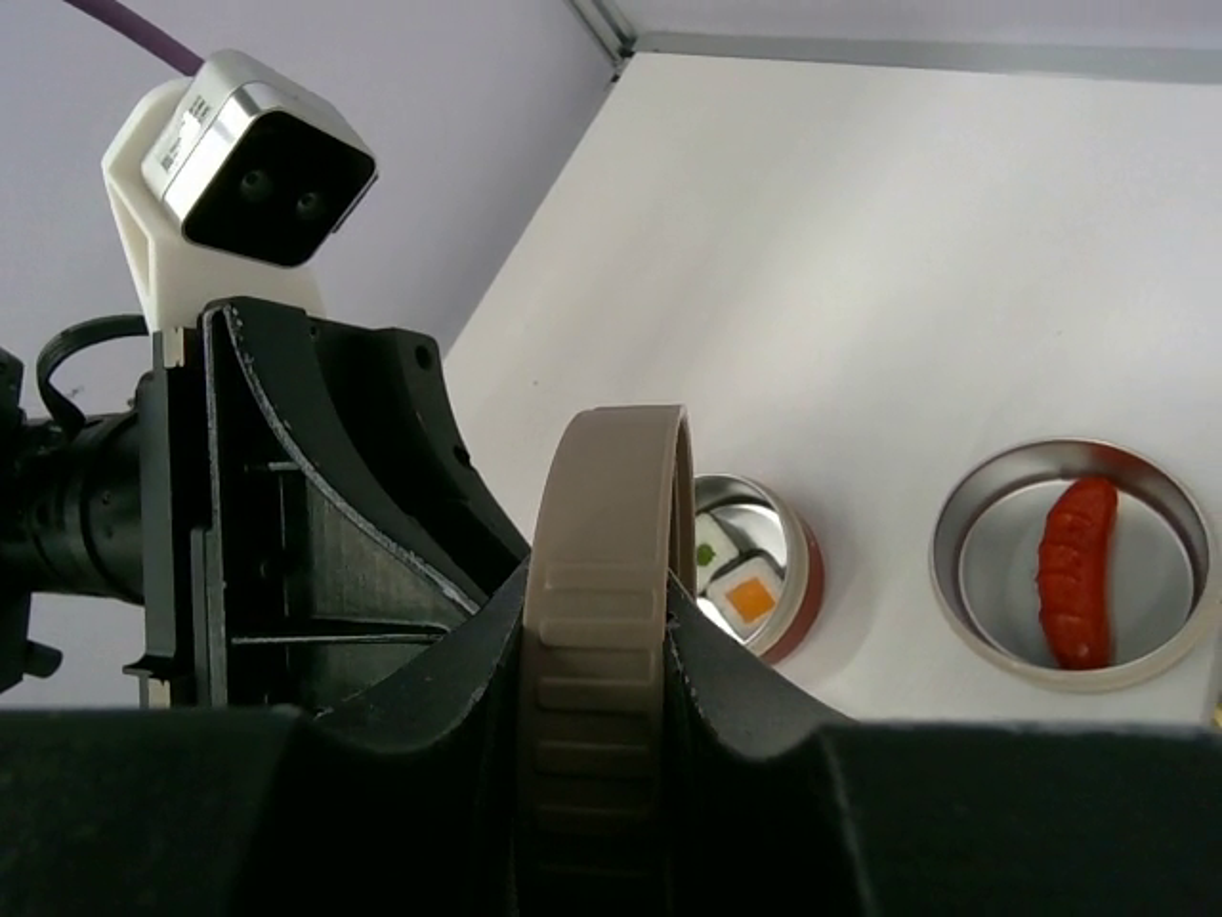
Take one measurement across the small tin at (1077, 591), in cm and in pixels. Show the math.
Actual span ≈ 11.5 cm
Endpoints: (1054, 439), (1092, 691)
Span in pixels = √((1092 − 1054)² + (691 − 439)²) = 255 px
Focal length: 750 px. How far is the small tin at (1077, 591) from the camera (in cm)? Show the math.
Distance = focal length × actual span ÷ span in pixels = 750 × 11.5 ÷ 255 = 33.8 cm
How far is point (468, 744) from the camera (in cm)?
6.7
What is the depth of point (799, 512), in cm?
46.5
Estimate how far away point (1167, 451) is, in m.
0.367
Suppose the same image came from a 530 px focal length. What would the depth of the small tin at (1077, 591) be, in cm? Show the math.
Distance = focal length × actual span ÷ span in pixels = 530 × 11.5 ÷ 255 = 23.9 cm
